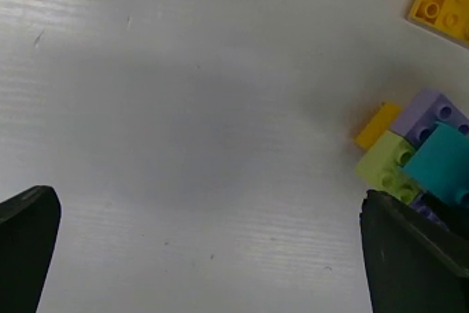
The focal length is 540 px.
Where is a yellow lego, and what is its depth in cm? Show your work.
Position in the image: (388, 111)
Edges: (360, 147), (394, 104)
Span in the image = sqrt((394 - 360)**2 + (147 - 104)**2) = 55 px
True span ~ 3.3 cm
Distance = focal length * true span / span in the image = 540 * 3.3 / 55 = 32.4 cm
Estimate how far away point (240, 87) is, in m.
0.326
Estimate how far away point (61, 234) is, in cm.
32.6
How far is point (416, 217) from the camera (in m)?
0.116
